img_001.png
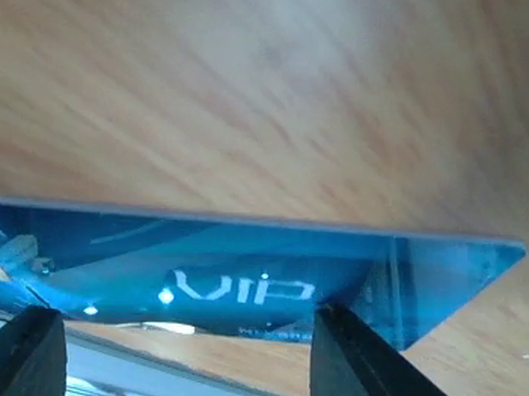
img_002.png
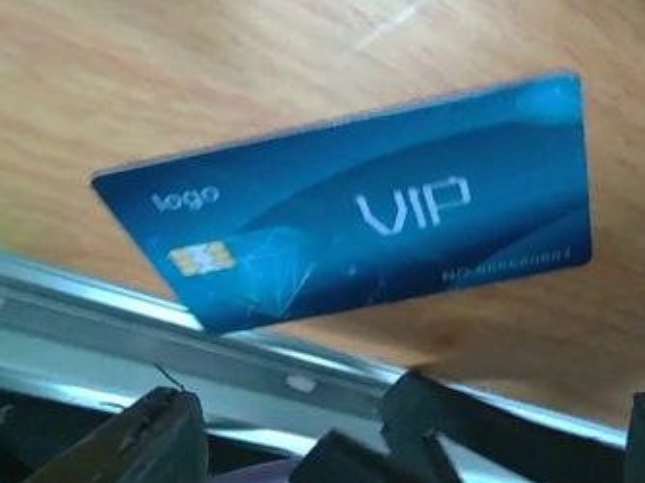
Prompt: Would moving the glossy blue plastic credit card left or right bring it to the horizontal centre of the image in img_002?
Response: left

